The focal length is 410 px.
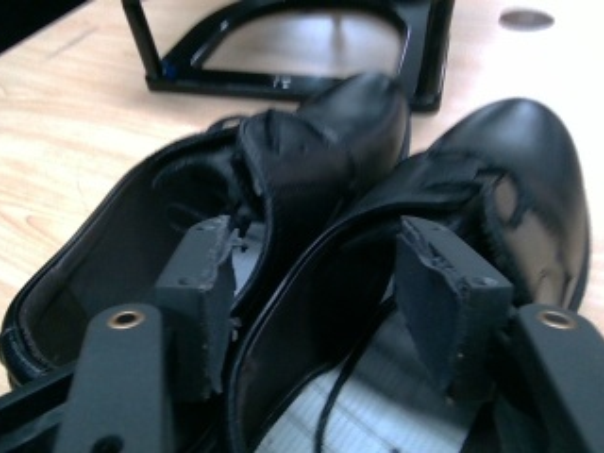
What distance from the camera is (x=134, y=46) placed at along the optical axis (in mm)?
458

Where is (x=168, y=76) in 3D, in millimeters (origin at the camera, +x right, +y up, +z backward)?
(-126, 141, -380)

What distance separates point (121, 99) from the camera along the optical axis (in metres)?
0.39

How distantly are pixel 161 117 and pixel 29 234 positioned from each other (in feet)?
0.48

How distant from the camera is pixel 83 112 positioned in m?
0.38

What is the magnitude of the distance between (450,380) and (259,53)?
15.63 inches

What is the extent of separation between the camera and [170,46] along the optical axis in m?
0.45

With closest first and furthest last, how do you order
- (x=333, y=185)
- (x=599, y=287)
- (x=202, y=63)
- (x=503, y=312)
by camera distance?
1. (x=503, y=312)
2. (x=333, y=185)
3. (x=599, y=287)
4. (x=202, y=63)

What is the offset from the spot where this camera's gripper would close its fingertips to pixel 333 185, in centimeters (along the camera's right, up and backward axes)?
(1.0, 2.4, -6.9)

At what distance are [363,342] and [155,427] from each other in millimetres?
162

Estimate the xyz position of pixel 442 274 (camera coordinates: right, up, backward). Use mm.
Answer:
(27, -9, -80)

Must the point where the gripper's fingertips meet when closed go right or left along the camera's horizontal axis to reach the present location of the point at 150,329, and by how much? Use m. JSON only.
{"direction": "left", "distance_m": 0.028}

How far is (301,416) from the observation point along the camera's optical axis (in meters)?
0.19

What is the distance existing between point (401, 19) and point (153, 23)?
0.973 ft

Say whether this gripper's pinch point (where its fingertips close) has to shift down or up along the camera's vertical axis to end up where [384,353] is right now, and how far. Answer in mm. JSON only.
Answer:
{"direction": "down", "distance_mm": 54}

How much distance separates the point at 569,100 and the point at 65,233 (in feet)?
1.26

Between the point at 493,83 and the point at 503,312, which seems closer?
the point at 503,312

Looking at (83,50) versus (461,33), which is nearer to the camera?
(461,33)

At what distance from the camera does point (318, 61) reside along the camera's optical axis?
0.39 m

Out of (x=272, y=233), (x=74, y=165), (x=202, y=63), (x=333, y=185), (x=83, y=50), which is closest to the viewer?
(x=272, y=233)

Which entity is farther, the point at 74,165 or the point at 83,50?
the point at 83,50

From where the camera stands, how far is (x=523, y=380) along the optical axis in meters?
0.07

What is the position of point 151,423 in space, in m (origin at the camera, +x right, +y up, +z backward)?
(-0.018, -0.023, -0.048)

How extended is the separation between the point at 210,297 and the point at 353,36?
1.335 feet

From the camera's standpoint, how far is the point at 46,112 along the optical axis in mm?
384

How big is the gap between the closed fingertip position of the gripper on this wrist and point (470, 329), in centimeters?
4.9

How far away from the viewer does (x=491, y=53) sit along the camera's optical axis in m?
0.37
